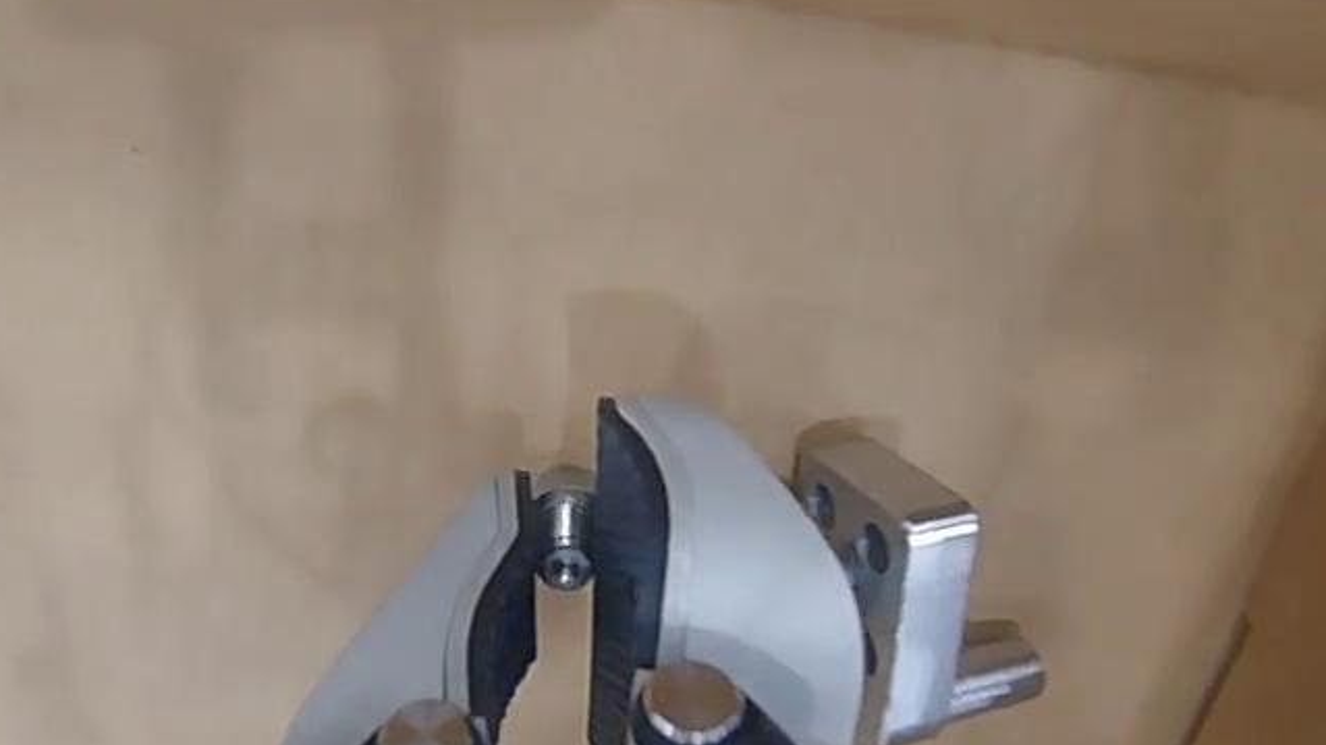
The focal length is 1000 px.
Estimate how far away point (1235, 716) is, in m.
0.157
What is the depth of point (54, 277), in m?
0.124
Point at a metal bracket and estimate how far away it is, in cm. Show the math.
Pixel: (905, 536)
Opposite edges: (887, 446), (952, 721)
Size in the image = √((952 - 887)² + (721 - 446)²) = 283 px
True size ≈ 3.6 cm
Depth = focal length × true size / size in the image = 1000 × 3.6 / 283 = 12.7 cm
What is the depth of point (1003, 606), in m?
0.149
